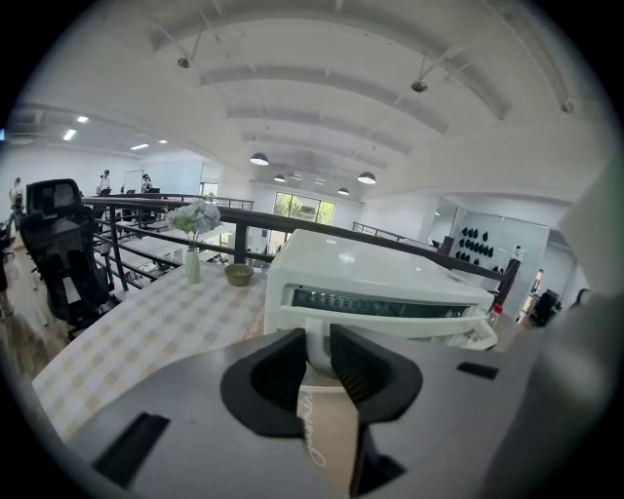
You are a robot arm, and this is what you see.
**Question:** How long would a straight line from the surface at (412, 301) to the surface at (210, 307) be in cm? Roughly is fine.
**Answer:** about 50 cm

**Question:** Could you estimate how far the surface at (288, 302) is from the camera in cm? Roughly is fine.
**Answer:** about 15 cm

**Question:** Give me the range from the camera to the surface at (358, 164). Report lengths in cm. Roughly is fine.
**Answer:** about 497 cm

**Question:** How far away does the surface at (412, 301) sit from the point where this was shot in cm? Roughly is fine.
**Answer:** about 13 cm

**Question:** If I'm looking through this camera, how far away is the surface at (402, 160) in cm? Roughly is fine.
**Answer:** about 391 cm

**Question:** Tell me which of the surface at (210, 307) and the surface at (211, 281) is more distant from the lens.
**Answer:** the surface at (211, 281)

**Question:** Tell me the distance between the surface at (268, 133) and the surface at (288, 302). Report lengths in cm. Roughly is fine.
**Answer:** about 565 cm

